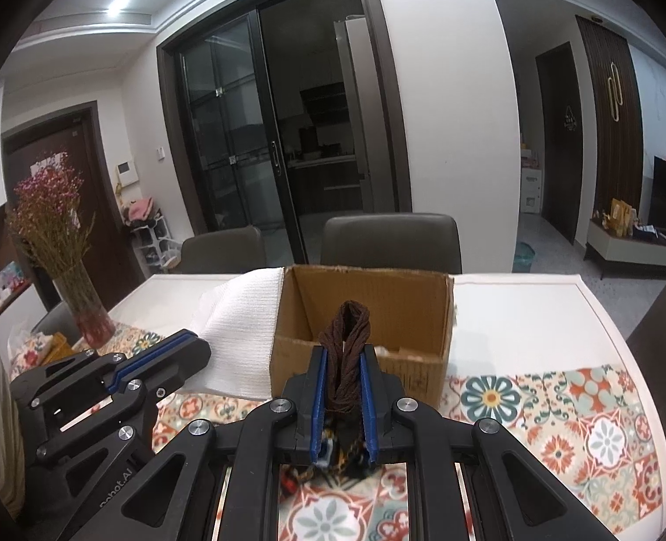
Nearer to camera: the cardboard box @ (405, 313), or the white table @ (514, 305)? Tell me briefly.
The closer one is the cardboard box.
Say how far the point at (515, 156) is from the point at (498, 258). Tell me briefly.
Close to 58.1 cm.
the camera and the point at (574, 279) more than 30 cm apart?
Yes.
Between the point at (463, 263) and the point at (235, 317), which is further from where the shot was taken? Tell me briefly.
It's the point at (463, 263).
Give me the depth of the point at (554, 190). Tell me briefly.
Close to 227.5 cm.
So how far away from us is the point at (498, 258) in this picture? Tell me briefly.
Looks like 132.0 cm.
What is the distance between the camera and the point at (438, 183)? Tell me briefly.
Around 124.3 cm.
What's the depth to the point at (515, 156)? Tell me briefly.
The camera is 102.8 cm from the point at (515, 156).
